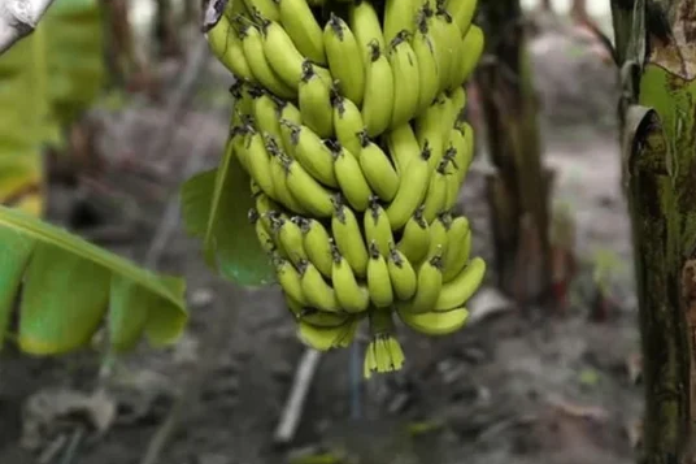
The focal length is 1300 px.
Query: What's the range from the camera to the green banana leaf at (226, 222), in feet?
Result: 6.5 ft
